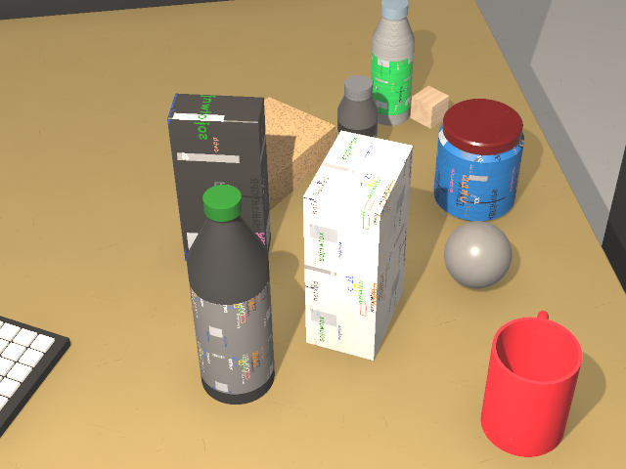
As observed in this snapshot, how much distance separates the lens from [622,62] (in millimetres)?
2740

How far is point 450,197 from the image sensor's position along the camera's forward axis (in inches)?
44.03

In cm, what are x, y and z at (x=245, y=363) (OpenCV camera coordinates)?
(-5.9, 11.2, 91.9)

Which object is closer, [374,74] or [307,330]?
[307,330]

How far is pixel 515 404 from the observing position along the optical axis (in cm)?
86.8

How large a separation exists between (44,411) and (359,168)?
35.6 cm

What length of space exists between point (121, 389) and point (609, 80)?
6.612 feet

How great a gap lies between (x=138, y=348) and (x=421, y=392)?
26.9cm

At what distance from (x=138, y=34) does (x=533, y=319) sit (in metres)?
0.748

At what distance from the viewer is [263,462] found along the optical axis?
907mm

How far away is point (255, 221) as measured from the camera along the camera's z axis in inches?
41.16

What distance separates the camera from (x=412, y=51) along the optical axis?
1.205 m

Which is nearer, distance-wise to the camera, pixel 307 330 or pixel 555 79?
pixel 307 330

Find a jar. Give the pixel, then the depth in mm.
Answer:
[478,159], 1071 mm

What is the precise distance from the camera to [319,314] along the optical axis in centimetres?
97.3

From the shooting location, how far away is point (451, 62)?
1359 mm

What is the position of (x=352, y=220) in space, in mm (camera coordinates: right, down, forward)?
(33, -12, 882)
